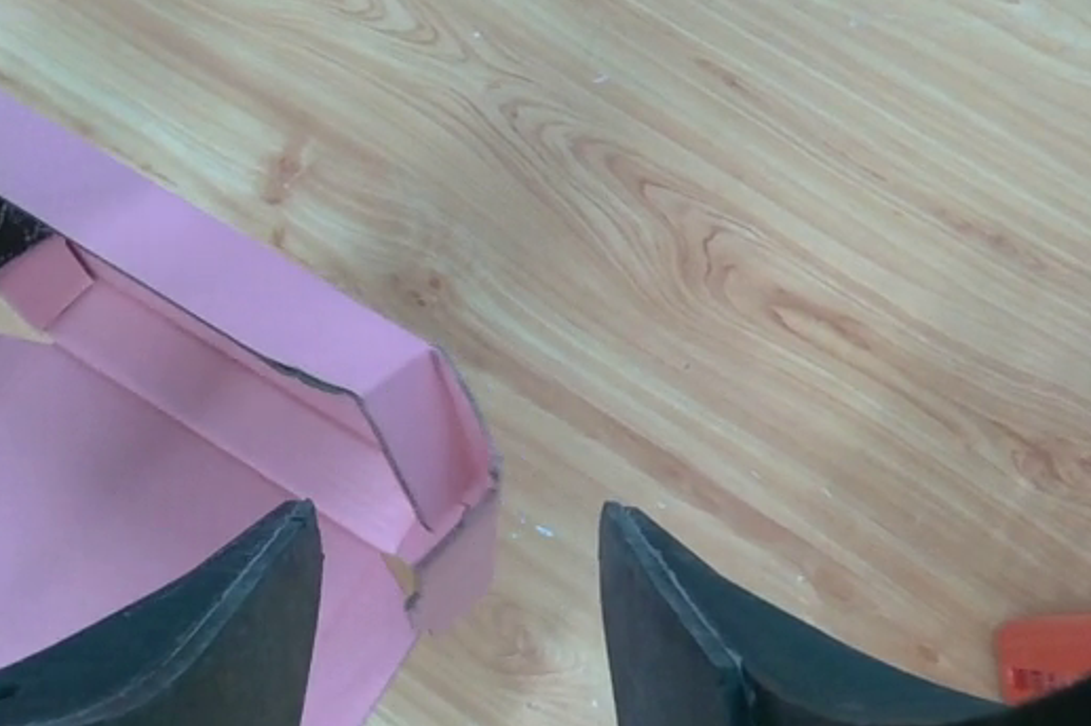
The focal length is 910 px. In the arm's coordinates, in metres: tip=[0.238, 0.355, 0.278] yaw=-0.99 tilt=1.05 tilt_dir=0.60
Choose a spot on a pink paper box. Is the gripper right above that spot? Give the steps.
Pink paper box: pixel (81, 456)
Spot straight below the gripper: (437, 538)
Offset right in the picture ≈ -0.102 m
Offset up in the picture ≈ 0.025 m
Picture right, in the arm's axes = (cos(yaw), sin(yaw)) = (cos(-0.99), sin(-0.99)) = (0.549, -0.836)
Picture up, in the arm's axes = (-sin(yaw), cos(yaw)) = (0.836, 0.549)
Move = offset right · picture right + offset up · picture up = -0.102 · (0.549, -0.836) + 0.025 · (0.836, 0.549) = (-0.035, 0.099) m
Target = tip + move = (0.238, 0.355) + (-0.035, 0.099) = (0.203, 0.454) m
Distance to move = √((-0.035)² + 0.099²) = 0.105 m
Lined up (within 0.02 m)? 0.105 ≥ 0.02, so no
